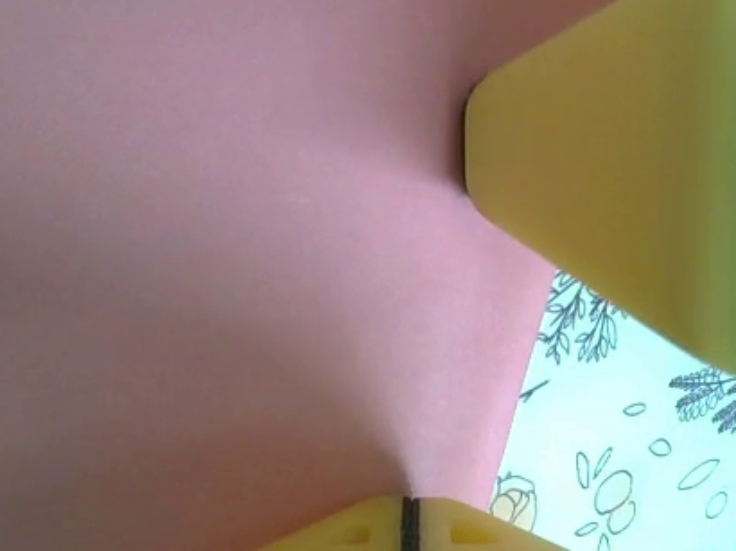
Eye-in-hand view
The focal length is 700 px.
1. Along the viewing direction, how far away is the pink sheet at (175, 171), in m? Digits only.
0.070
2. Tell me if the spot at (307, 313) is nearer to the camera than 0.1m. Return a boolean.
True
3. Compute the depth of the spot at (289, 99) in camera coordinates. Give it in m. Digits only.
0.074
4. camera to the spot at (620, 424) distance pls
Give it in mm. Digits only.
113
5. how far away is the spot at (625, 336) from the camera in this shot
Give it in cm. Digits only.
10.8
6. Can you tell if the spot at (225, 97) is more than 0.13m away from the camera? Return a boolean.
False
